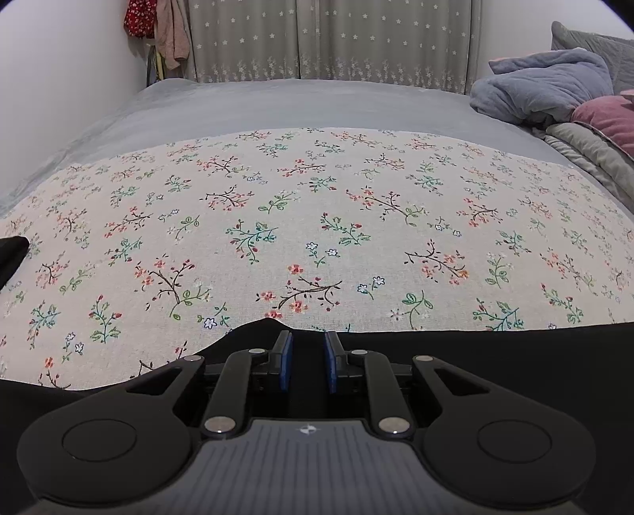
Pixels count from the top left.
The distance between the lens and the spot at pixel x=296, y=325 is 7.0 inches.
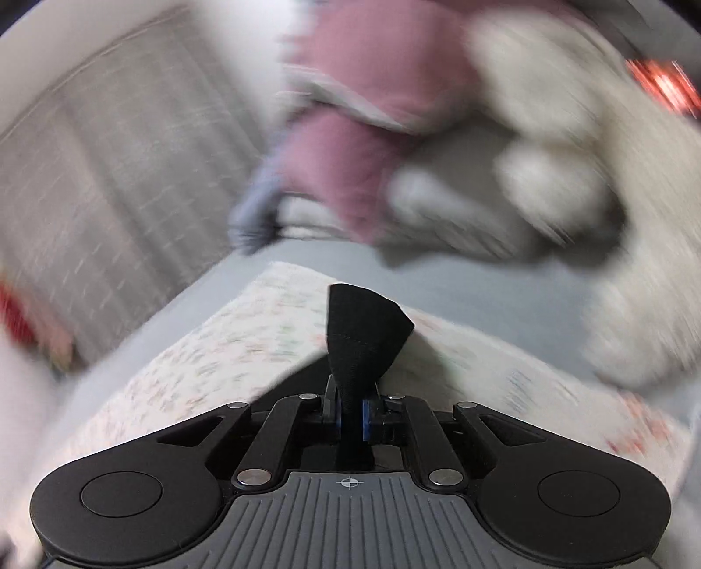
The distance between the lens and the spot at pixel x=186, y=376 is 18.3 inches.
